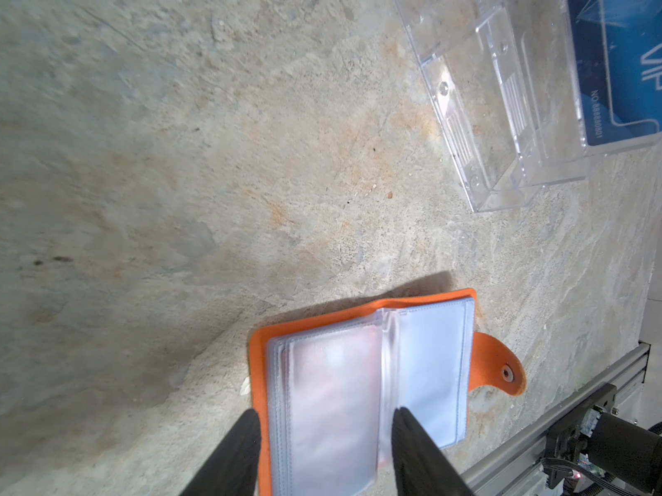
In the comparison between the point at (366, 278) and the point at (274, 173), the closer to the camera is the point at (274, 173).
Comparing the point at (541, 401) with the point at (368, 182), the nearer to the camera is the point at (368, 182).
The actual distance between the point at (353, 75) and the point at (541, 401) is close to 37 cm.
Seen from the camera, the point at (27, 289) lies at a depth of 8 cm.
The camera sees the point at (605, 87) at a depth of 16 cm.
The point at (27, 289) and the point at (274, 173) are 9 cm apart.
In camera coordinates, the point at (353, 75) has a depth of 14 cm.
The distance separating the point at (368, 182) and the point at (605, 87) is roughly 14 cm.
